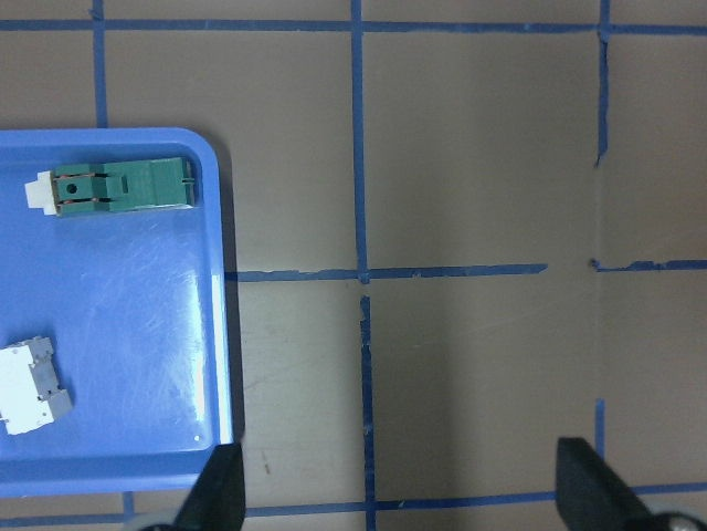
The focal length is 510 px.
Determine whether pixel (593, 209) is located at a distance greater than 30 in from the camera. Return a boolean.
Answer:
False
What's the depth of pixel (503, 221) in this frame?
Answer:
20.0 in.
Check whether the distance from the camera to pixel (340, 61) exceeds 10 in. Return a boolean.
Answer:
True
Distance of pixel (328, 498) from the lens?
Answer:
20.3 in.
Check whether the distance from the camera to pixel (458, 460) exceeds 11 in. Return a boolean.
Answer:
True
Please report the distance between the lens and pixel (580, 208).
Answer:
20.2 in.
